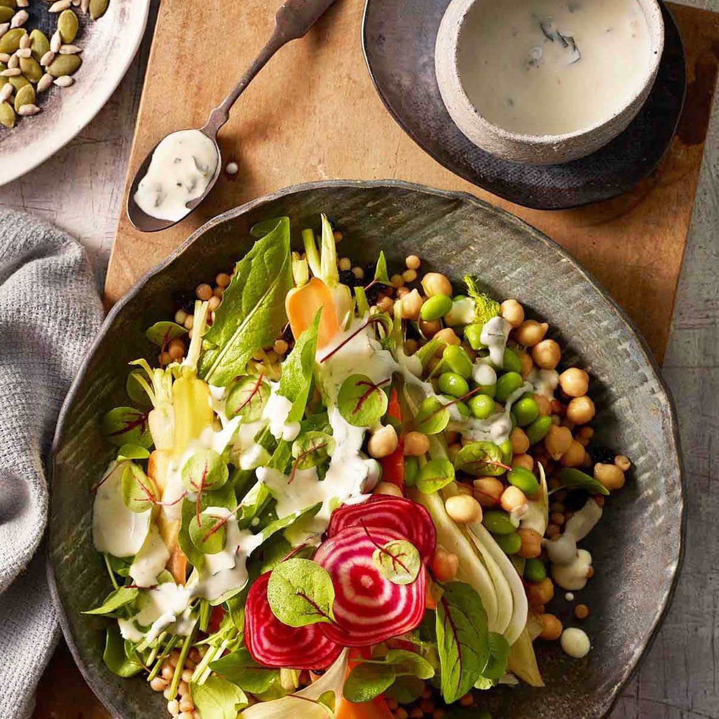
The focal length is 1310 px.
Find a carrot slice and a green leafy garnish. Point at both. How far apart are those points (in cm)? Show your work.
Carrot slice: at (308, 309), depth ≈ 47.1 cm
Green leafy garnish: at (249, 308), depth ≈ 48.0 cm
Difference across the image ≈ 2.2 cm
Depth difference = 48.0 - 47.1 = 0.9 cm
Distance = √(difference across the image² + depth difference²) = √(2.2² + 0.9²) = 2.4 cm
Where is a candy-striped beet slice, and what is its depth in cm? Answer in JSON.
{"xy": [366, 590], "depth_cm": 44.4}
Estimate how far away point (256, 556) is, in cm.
47.1
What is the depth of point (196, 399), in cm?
47.8
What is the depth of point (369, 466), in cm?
45.5
